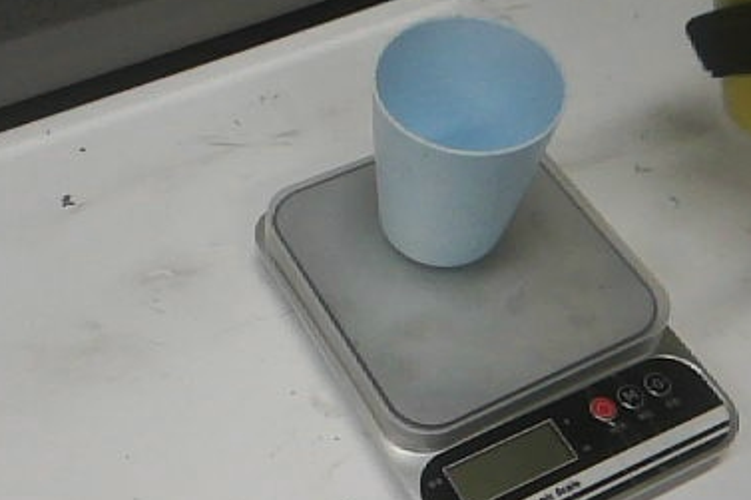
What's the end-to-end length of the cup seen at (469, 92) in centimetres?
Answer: 9.8
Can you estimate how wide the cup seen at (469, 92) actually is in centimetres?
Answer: 6.8
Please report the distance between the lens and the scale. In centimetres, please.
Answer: 40.7
